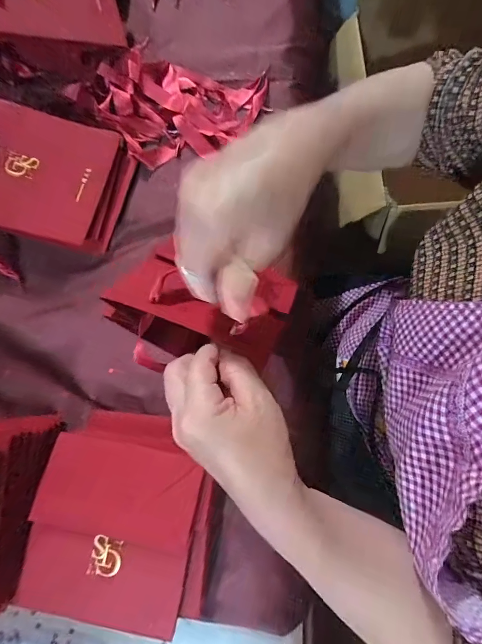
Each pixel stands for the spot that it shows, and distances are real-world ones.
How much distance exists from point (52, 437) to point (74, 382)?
0.06 metres

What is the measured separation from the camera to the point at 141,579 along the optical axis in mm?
315

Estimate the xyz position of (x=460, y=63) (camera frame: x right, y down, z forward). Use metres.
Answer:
(0.173, -0.204, 0.220)

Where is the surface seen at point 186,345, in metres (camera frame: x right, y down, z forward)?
(-0.042, 0.016, 0.283)

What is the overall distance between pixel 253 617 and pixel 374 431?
8.36 inches

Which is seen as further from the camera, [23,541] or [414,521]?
[23,541]

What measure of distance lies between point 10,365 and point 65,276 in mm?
112

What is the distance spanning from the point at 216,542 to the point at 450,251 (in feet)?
1.10

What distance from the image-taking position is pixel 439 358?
236 millimetres

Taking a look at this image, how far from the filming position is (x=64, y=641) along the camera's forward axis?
35.7 cm

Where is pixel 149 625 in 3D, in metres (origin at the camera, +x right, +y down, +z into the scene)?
(-0.071, 0.246, 0.311)

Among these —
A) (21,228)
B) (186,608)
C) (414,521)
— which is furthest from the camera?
(21,228)

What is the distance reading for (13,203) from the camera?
15.21 inches

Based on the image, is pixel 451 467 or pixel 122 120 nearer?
pixel 451 467

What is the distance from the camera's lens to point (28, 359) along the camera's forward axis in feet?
1.29

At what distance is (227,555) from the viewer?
336 mm

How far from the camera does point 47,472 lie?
0.33 meters

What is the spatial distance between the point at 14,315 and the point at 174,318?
24.9 cm

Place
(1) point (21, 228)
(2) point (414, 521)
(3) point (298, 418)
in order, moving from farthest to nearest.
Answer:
(3) point (298, 418) > (1) point (21, 228) > (2) point (414, 521)

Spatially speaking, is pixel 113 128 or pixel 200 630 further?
pixel 113 128

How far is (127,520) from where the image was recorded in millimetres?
321

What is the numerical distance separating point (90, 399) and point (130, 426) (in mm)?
59

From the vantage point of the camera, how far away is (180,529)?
31.8 cm
